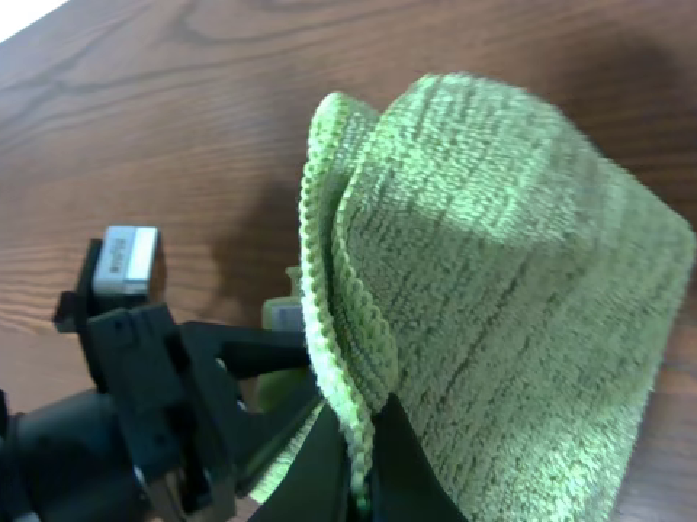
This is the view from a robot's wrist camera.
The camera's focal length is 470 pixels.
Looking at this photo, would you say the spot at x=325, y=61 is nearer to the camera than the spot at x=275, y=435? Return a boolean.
False
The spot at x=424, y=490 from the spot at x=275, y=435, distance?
About 13.9cm
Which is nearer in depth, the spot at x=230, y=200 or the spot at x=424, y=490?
The spot at x=424, y=490
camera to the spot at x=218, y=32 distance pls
About 35.0cm
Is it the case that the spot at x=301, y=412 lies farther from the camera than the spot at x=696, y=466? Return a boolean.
True
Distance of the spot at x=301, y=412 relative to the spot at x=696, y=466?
About 14.4cm
